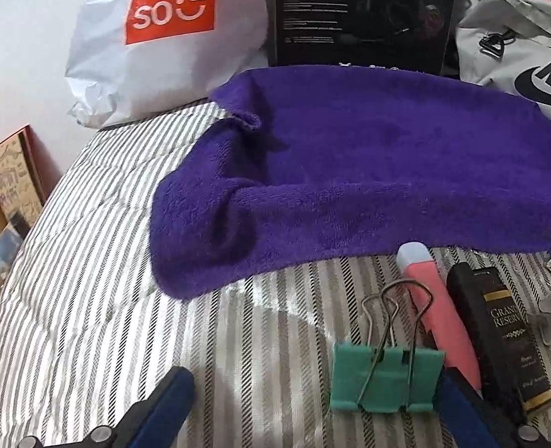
(1) For point (456, 395) and point (78, 325), whose distance to the camera is larger?
Solution: point (78, 325)
(2) what's the real distance point (456, 395) to point (78, 325)
(in cm) Leave out the unit.
Solution: 18.3
(3) Point (403, 391) vs point (295, 230): is the first one farther from the camera? Reply YES or NO.
Solution: NO
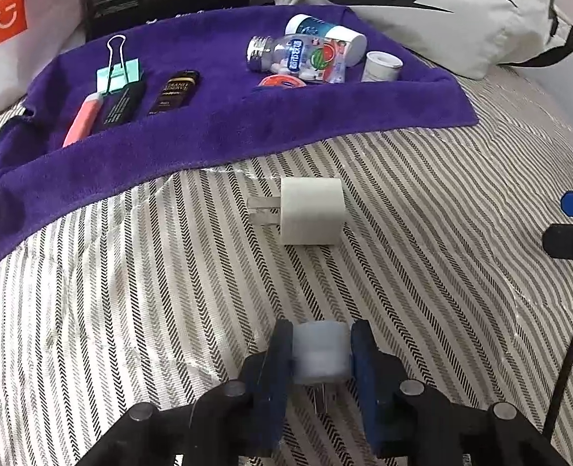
(4) For point (375, 103) and point (432, 18), whose distance to the camera is larger?
Solution: point (432, 18)
(5) what's the real distance point (438, 116) to point (375, 103)
(in cm) Leave out the unit.
Solution: 6.3
(6) Point (410, 105) vs point (217, 219): is the first one farther from the camera? Reply YES or NO.
Solution: YES
